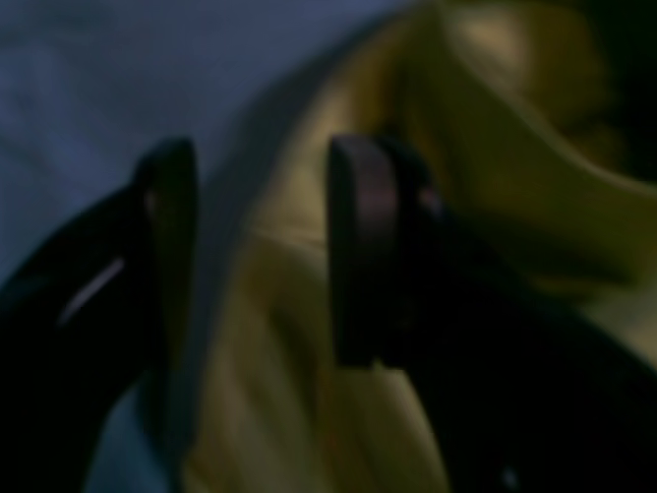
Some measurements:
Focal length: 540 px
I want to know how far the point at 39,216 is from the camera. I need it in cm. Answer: Its depth is about 18.1 cm.
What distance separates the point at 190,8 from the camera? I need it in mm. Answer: Around 189 mm.
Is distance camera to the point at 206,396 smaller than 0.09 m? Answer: nope
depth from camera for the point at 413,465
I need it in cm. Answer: About 16.9 cm.
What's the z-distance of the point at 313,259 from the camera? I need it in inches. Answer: Looks like 6.9 in.
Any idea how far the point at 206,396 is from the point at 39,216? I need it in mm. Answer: ~86 mm
